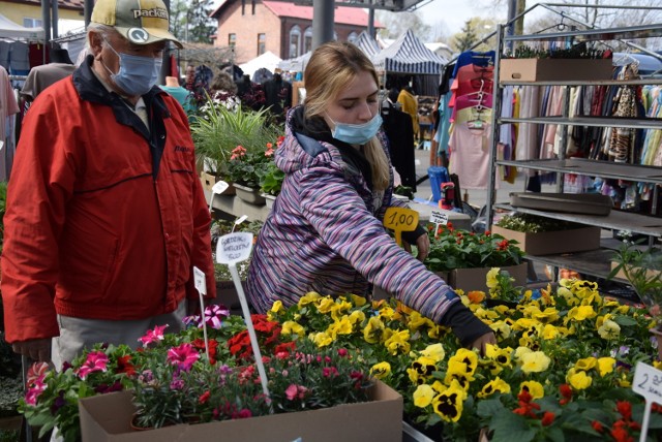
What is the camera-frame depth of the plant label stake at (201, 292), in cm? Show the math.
Opposite edges: (199, 268), (206, 360)
Actual size parallel to the image plane ~ 22.2 cm
Apparent size = sqrt((206 - 199)**2 + (360 - 268)**2) = 92 px
Focal length ~ 770 px
Distance from the camera = focal length * actual size / apparent size = 770 * 22.2 / 92 = 185.8 cm
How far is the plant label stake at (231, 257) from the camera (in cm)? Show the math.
Opposite edges: (249, 232), (267, 399)
Actual size parallel to the image plane ~ 35.4 cm
Apparent size = sqrt((267 - 249)**2 + (399 - 232)**2) = 168 px
Distance from the camera = focal length * actual size / apparent size = 770 * 35.4 / 168 = 162.2 cm
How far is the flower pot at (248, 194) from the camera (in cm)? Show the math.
Opposite edges: (235, 191), (265, 200)
Actual size parallel to the image plane ~ 22.1 cm
Apparent size = sqrt((265 - 235)**2 + (200 - 191)**2) = 31 px
Distance from the camera = focal length * actual size / apparent size = 770 * 22.1 / 31 = 548.9 cm
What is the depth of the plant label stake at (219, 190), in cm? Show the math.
Opposite edges: (228, 183), (209, 209)
Actual size parallel to the image plane ~ 17.4 cm
Apparent size = sqrt((228 - 209)**2 + (209 - 183)**2) = 32 px
Distance from the camera = focal length * actual size / apparent size = 770 * 17.4 / 32 = 418.7 cm
